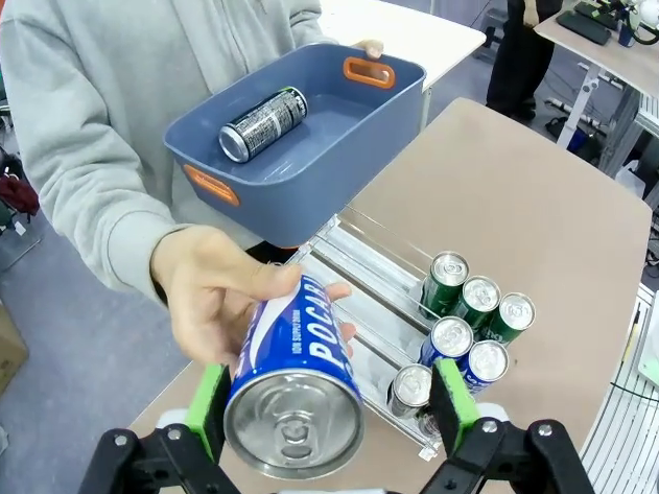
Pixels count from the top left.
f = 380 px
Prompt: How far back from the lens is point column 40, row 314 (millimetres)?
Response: Its depth is about 1568 mm.

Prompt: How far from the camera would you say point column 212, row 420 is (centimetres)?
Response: Close to 11.4 cm.

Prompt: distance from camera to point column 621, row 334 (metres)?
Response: It's 0.535 m away.

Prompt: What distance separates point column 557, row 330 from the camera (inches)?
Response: The camera is 21.9 in from point column 557, row 330.

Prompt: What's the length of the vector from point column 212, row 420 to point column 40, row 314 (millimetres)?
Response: 2119 mm or so.

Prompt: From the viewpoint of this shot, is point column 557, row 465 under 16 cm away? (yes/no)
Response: Yes.

